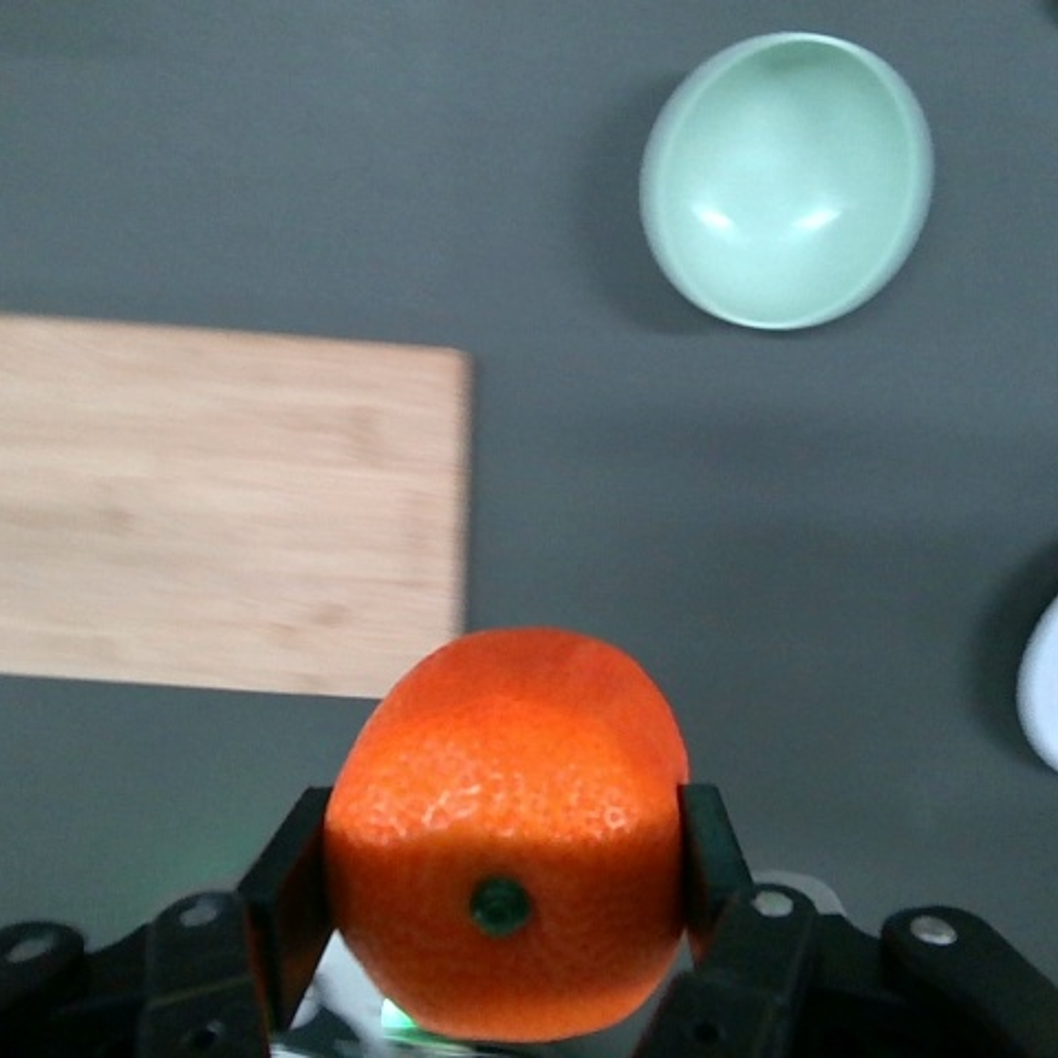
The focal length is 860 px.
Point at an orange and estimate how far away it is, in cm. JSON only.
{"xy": [505, 827], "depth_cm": 12.9}
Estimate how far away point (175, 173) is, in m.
0.459
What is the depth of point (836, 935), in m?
0.113
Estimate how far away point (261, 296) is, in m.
0.485
